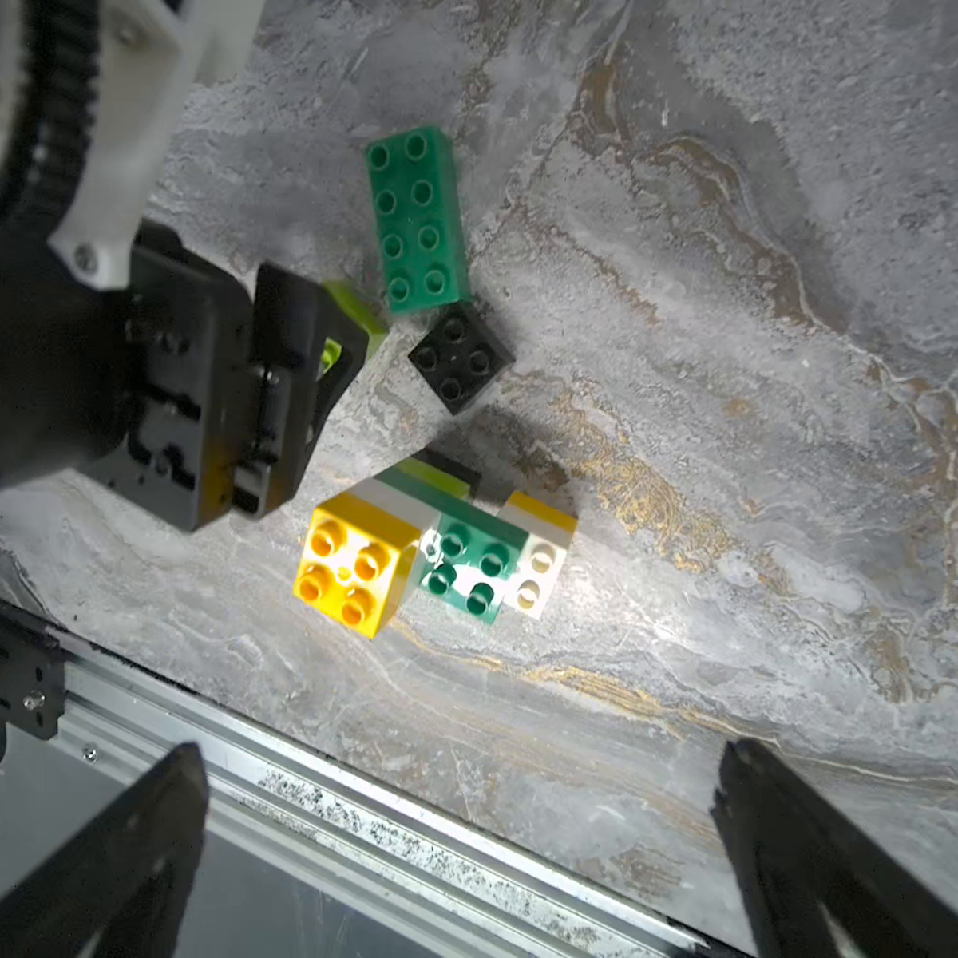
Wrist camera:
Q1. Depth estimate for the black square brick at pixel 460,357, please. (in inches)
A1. The camera is 8.9 in from the black square brick at pixel 460,357.

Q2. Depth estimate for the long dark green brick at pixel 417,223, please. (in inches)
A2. The camera is 8.7 in from the long dark green brick at pixel 417,223.

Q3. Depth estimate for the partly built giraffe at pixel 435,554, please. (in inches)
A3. The camera is 8.0 in from the partly built giraffe at pixel 435,554.

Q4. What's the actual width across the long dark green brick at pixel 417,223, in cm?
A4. Somewhere near 3.6 cm.

